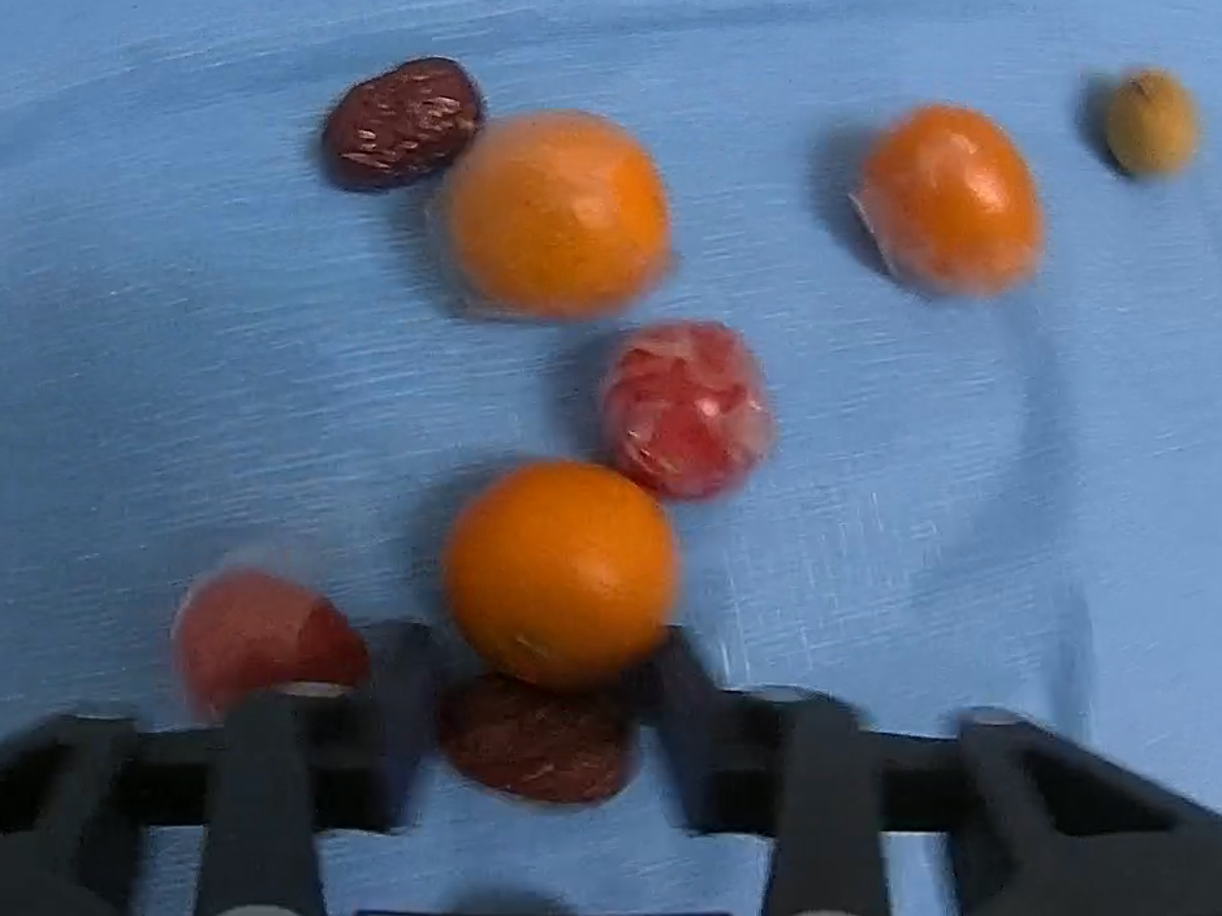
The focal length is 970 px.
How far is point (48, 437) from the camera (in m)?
0.166
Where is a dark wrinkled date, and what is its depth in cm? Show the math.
Pixel: (400, 124)
Edge pixels: (327, 158), (478, 92)
Span in pixels = √((478 - 327)² + (158 - 92)²) = 165 px
True span ≈ 3.1 cm
Distance = focal length · true span / span in pixels = 970 · 3.1 / 165 = 18.2 cm
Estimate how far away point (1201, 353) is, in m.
0.191
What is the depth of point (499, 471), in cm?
17.1
